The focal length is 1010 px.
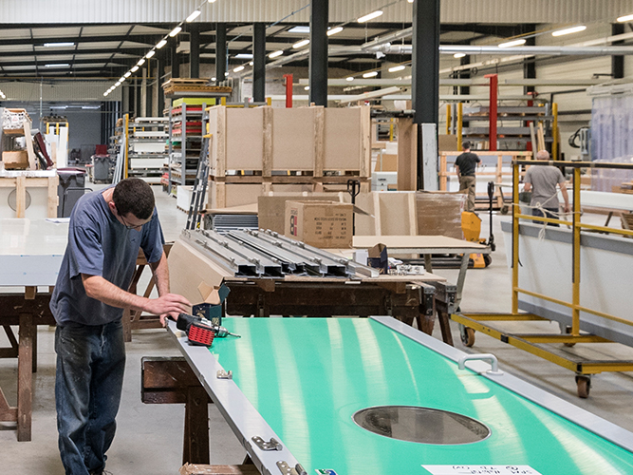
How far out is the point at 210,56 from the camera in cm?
3471

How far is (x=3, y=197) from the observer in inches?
418

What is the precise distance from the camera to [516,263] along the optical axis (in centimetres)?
754

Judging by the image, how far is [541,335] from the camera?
22.6 feet

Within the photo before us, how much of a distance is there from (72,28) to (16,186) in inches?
774

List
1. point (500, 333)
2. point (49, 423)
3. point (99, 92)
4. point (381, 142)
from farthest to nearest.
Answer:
1. point (99, 92)
2. point (381, 142)
3. point (500, 333)
4. point (49, 423)

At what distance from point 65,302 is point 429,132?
900 cm

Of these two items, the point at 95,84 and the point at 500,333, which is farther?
the point at 95,84

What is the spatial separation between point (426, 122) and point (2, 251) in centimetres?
882

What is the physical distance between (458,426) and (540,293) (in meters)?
4.84

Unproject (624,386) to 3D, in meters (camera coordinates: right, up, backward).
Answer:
(1.83, -0.89, -6.33)

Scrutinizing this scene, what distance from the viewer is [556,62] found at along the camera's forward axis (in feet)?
89.1

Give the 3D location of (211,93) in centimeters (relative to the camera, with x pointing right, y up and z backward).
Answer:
(-213, 288, -2022)

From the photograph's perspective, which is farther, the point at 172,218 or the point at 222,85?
the point at 222,85

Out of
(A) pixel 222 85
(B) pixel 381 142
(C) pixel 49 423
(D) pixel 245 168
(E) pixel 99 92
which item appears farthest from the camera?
(E) pixel 99 92

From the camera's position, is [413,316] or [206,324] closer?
[206,324]

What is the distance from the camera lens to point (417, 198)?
10.8m

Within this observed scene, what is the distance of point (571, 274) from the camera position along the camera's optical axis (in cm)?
691

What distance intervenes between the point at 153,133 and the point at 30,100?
73.8ft

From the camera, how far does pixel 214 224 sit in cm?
994

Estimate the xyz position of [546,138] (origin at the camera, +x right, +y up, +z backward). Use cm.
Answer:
(561, 246, -2595)

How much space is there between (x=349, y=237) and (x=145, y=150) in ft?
66.3

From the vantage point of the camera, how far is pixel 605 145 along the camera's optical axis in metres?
17.7
